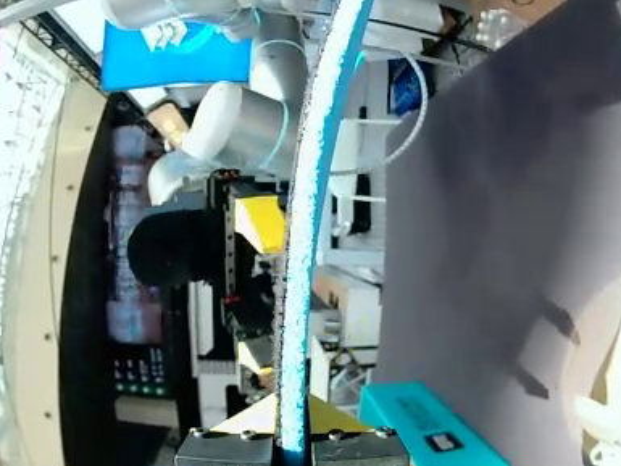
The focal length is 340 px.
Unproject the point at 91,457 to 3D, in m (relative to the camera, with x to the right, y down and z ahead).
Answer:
(-3.790, 3.793, 4.032)

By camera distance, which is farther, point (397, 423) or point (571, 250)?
point (397, 423)

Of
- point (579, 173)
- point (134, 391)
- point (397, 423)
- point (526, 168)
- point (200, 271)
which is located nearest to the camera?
point (200, 271)

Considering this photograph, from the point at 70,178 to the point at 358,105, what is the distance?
14.712 feet

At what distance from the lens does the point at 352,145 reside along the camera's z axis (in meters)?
1.781

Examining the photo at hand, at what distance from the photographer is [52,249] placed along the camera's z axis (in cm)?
416.0

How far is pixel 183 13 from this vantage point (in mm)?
289

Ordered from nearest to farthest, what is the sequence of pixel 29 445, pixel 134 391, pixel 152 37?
1. pixel 152 37
2. pixel 29 445
3. pixel 134 391

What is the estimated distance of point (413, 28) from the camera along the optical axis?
1.603 metres

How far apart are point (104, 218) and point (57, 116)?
201.5cm

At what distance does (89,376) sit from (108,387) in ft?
1.559

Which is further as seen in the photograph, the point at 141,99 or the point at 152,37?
the point at 141,99

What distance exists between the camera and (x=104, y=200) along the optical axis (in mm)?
5197

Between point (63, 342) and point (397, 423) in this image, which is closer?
point (397, 423)

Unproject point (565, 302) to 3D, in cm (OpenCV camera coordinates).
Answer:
(31.7, 7.6, 33.0)

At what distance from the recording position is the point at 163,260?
26.6 cm

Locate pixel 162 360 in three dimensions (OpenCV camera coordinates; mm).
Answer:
(-2583, 2185, 5246)

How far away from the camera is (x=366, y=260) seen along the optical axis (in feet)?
9.012

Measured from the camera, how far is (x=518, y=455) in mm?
343

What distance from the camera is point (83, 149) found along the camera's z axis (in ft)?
15.356

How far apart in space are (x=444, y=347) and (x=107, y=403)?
20.384ft

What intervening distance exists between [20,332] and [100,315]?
5.219ft

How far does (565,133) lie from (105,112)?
6588mm
